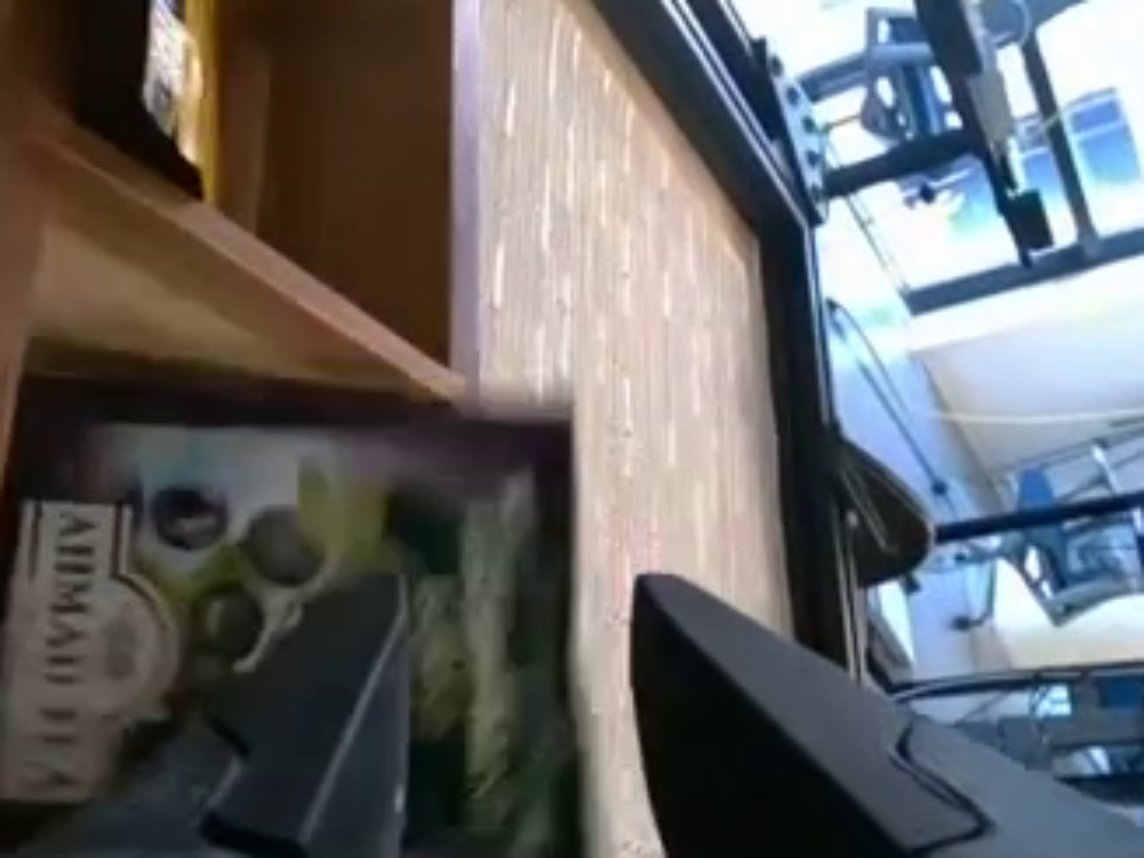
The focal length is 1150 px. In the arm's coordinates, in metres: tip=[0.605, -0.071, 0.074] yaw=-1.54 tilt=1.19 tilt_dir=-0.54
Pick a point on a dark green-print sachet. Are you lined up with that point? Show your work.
Dark green-print sachet: at (488, 621)
Going straight down, the gripper lands at: (51, 737)
Offset right in the image ≈ 0.017 m
Offset up in the image ≈ 0.009 m
Image right, in the arm's axes = (cos(yaw), sin(yaw)) = (cos(-1.54), sin(-1.54)) = (0.031, -1.000)
Image up, in the arm's axes = (-sin(yaw), cos(yaw)) = (1.000, 0.031)
Move = offset right · image right + offset up · image up = 0.017 · (0.031, -1.000) + 0.009 · (1.000, 0.031) = (0.010, -0.017) m
New position = tip + move = (0.605, -0.071) + (0.010, -0.017) = (0.615, -0.088) m
Distance to move = √(0.010² + (-0.017)²) = 0.01972 m
Lined up (within 0.02 m)? 0.01972 < 0.02, so yes
